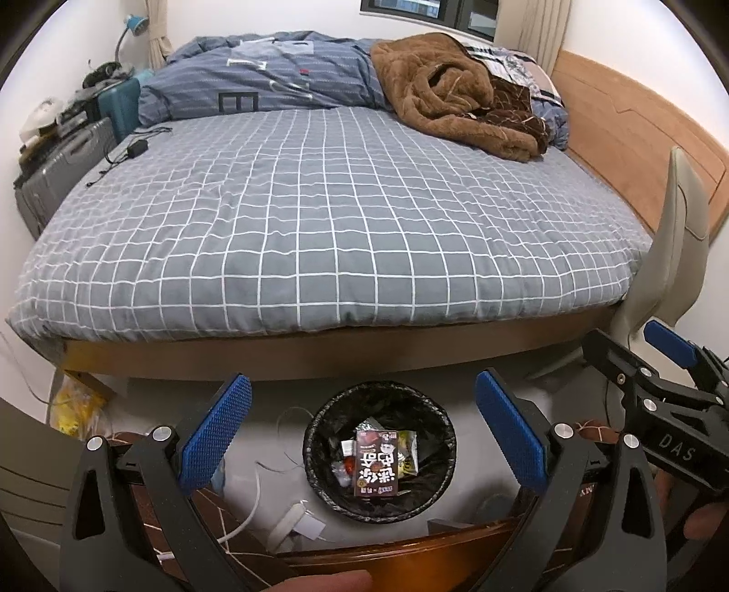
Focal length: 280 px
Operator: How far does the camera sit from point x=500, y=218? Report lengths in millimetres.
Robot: 479
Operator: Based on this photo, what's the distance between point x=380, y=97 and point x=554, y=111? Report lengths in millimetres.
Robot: 867
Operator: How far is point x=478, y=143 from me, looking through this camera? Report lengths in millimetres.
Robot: 705
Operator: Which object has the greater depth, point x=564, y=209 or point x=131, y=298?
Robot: point x=564, y=209
